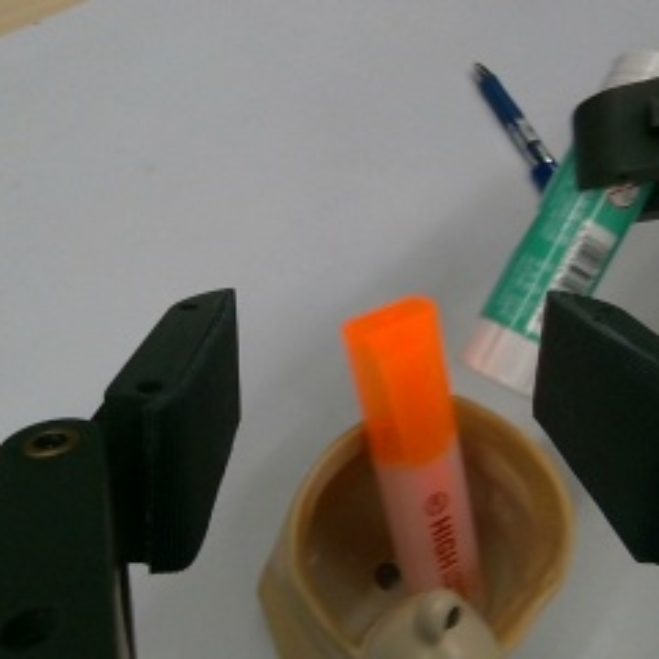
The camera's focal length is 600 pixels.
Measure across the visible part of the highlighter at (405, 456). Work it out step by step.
True size ≈ 2.3 cm
Edges: (374, 463), (460, 445)
Size in the image = √((460 - 374)² + (463 - 445)²) = 88 px
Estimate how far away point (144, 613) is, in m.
0.203
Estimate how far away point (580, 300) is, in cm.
10.3
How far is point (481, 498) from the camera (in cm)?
17.9
